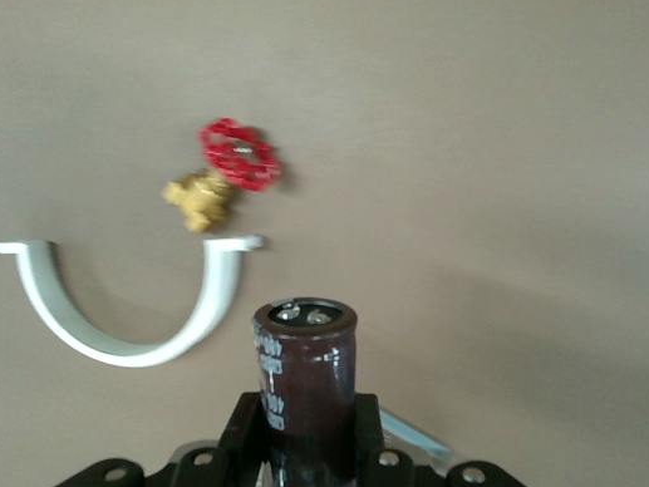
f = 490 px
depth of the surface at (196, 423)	36.8 cm.
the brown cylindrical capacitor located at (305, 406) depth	13.0 cm.
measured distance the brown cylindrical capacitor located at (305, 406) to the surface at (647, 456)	27.4 cm.
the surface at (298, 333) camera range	12.8 cm.
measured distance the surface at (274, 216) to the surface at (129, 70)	14.2 cm.
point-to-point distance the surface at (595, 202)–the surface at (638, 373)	10.7 cm.
